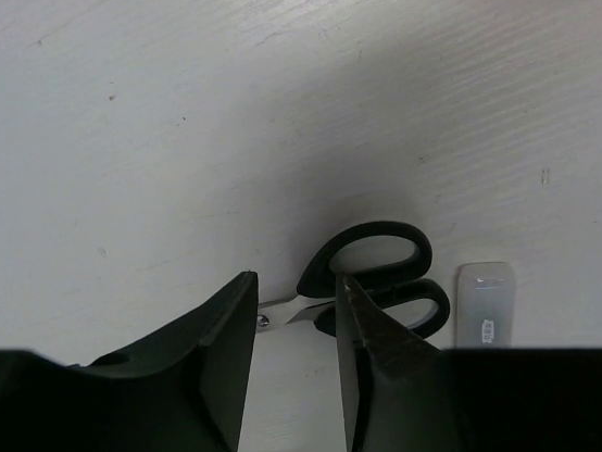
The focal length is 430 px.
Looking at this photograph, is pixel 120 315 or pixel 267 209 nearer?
pixel 267 209

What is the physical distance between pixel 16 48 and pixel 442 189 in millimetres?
176

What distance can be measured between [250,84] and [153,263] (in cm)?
9.9

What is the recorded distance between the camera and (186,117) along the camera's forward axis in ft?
0.564

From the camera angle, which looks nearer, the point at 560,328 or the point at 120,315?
the point at 560,328

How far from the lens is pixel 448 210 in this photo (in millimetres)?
175

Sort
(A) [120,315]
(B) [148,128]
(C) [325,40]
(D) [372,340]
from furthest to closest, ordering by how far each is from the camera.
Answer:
(A) [120,315], (B) [148,128], (C) [325,40], (D) [372,340]

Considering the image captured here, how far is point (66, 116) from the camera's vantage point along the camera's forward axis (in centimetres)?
17.8

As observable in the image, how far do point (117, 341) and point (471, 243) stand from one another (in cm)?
19.0

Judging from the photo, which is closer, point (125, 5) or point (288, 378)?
point (125, 5)

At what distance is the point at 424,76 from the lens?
0.153 meters

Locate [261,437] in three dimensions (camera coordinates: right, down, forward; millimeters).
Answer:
(-24, 128, 255)

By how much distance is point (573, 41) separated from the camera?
14.2 centimetres

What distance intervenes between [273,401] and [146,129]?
0.524ft

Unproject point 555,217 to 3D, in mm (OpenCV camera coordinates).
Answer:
(104, -3, 171)

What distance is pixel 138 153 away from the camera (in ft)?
0.595

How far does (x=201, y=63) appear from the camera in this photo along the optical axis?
0.530ft

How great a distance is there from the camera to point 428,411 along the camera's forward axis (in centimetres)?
4.4

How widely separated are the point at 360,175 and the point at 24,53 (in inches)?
5.51

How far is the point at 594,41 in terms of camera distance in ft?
0.464

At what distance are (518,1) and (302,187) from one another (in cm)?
10.0

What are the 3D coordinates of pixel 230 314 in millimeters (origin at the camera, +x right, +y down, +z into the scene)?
(-17, 22, 104)

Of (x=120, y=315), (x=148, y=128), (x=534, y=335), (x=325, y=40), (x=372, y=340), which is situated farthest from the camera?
(x=120, y=315)
